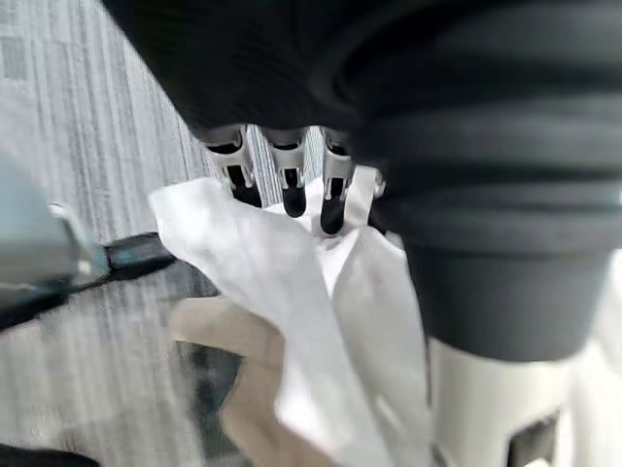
> Would you say the spot at pixel (117, 124) is behind the spot at pixel (484, 354), depth-wise, from the camera's view?
(a) Yes
(b) No
(a)
> Pick the farther one: the spot at pixel (81, 174) or the spot at pixel (472, 452).
(a) the spot at pixel (81, 174)
(b) the spot at pixel (472, 452)
(a)
> How far away from the viewer does the spot at pixel (161, 285) sit?
(a) 28.5 cm
(b) 54.8 cm
(b)
> From the camera, how far is the spot at pixel (160, 178)?
(a) 56.3 cm
(b) 94.1 cm
(c) 157.4 cm
(d) 33.6 cm
(a)
> What's the range from the camera to the spot at pixel (76, 435)?
(a) 48.9 cm
(b) 73.6 cm
(c) 21.6 cm
(d) 32.5 cm
(a)
> How far does the spot at pixel (81, 174) sit from the spot at pixel (484, 354)?
(a) 12.6 cm
(b) 37.9 cm
(c) 65.8 cm
(d) 21.9 cm
(c)
